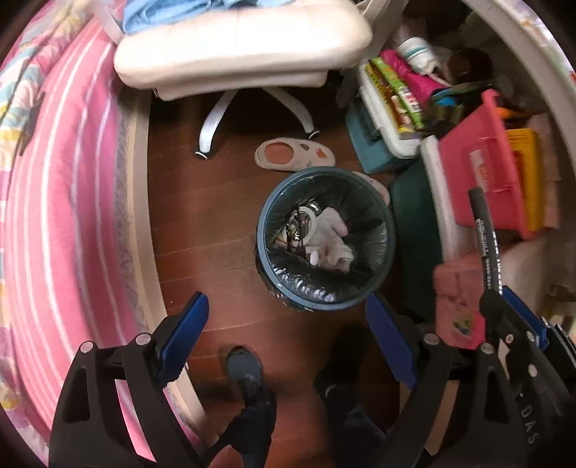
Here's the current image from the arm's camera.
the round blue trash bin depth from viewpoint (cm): 51.9
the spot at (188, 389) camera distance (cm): 46.3
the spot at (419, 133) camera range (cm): 46.5
